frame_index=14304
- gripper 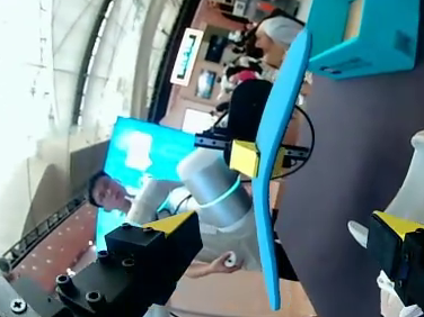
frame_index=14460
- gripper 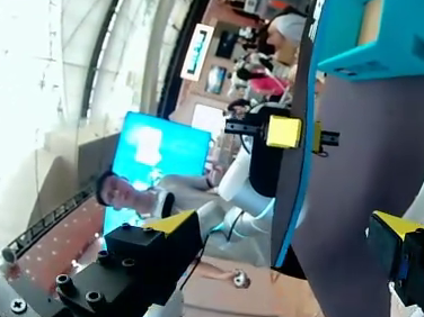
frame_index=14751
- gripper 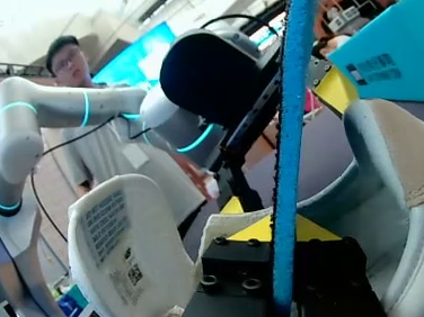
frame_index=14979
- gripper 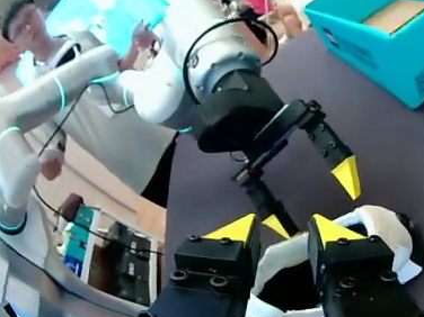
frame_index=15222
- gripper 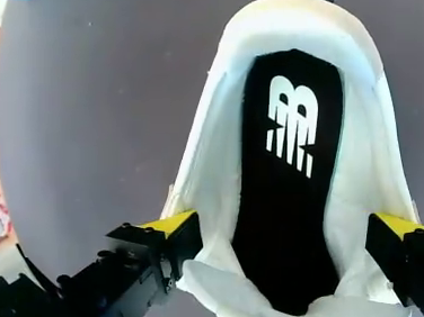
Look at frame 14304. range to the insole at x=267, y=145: 0.17 metres.
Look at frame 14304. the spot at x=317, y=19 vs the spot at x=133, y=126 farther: The spot at x=133, y=126.
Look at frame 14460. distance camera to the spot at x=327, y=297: 0.51 metres.
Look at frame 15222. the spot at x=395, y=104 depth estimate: 0.13 metres.
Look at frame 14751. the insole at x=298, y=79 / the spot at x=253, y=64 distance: 0.15 metres.
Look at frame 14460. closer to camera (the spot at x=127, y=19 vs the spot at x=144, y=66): The spot at x=127, y=19.
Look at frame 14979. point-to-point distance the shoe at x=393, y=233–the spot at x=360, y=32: 0.29 metres.
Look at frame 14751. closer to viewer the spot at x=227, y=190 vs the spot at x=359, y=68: The spot at x=227, y=190.
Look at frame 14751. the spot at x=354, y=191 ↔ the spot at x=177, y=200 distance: 0.87 metres.
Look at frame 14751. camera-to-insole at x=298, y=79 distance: 0.06 metres.
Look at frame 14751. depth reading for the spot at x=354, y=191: 0.10 metres.
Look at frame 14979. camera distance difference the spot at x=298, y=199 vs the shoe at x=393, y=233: 0.22 metres.
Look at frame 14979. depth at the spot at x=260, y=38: 2.90 metres.
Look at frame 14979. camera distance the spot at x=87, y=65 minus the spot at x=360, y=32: 0.30 metres.
